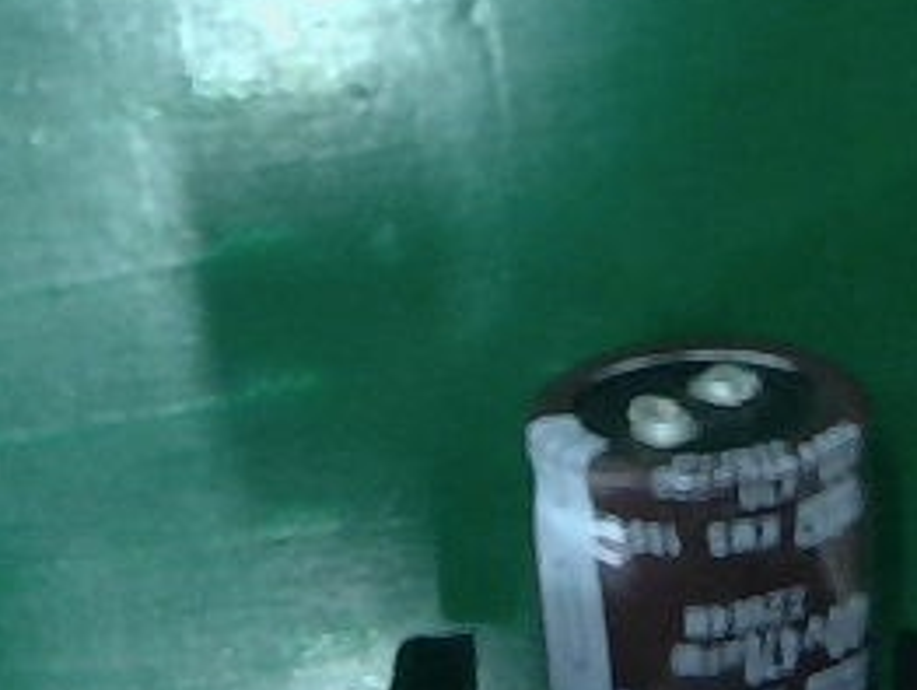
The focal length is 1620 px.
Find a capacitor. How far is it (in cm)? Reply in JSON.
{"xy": [705, 548], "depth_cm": 13.2}
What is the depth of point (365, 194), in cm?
15.8
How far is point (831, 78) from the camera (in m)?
0.15
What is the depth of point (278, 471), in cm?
16.6
